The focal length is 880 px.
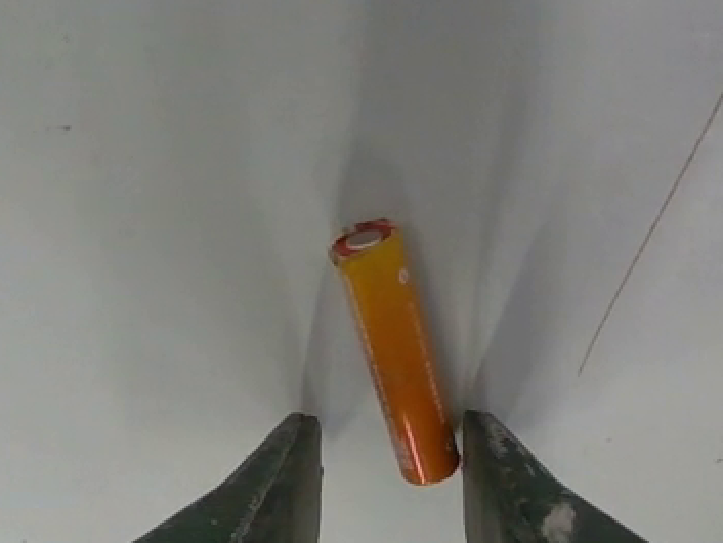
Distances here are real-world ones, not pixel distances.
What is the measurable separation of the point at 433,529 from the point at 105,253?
7.6 cm

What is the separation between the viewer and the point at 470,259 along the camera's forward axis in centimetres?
13.5

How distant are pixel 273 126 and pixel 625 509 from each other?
9.0 centimetres

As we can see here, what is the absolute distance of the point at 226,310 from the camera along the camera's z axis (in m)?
0.144

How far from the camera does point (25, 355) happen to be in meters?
0.152

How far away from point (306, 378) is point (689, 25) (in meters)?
0.079

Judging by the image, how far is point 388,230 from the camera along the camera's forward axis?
13.0 centimetres

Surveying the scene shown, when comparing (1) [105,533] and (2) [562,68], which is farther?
(1) [105,533]

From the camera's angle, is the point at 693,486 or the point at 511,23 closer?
the point at 511,23

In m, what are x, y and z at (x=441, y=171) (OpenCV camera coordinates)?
(0.012, -0.014, 0.130)

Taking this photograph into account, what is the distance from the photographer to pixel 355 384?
0.483ft

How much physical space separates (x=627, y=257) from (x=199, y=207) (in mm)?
65

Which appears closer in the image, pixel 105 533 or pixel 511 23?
pixel 511 23

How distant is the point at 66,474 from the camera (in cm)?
16.2

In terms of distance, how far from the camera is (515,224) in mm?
132

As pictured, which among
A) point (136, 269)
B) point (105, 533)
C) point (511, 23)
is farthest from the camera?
point (105, 533)

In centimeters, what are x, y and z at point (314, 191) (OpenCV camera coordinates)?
(-0.7, -1.2, 13.3)

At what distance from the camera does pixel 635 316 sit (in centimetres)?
13.6

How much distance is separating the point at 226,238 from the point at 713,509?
0.316 feet

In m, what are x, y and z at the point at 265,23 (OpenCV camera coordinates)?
(-0.013, -0.034, 0.124)

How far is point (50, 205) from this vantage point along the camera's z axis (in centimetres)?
13.9

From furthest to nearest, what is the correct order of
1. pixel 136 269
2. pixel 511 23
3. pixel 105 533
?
pixel 105 533 → pixel 136 269 → pixel 511 23

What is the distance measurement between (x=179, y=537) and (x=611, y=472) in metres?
0.086
